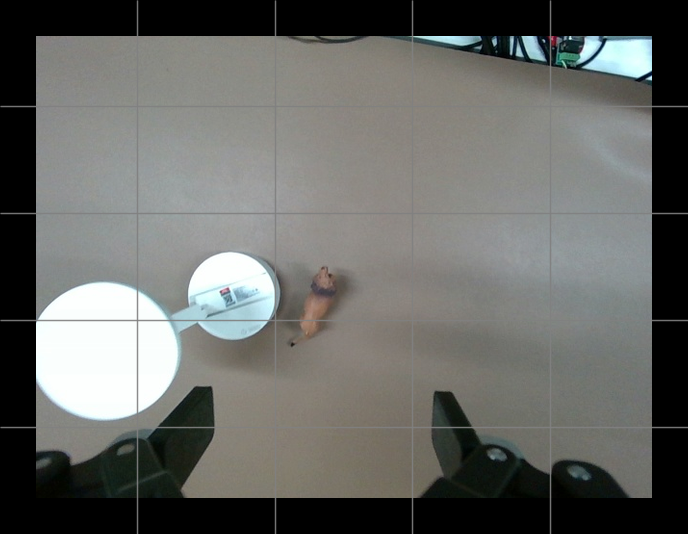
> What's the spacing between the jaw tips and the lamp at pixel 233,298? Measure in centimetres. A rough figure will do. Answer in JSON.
{"result_cm": 37}
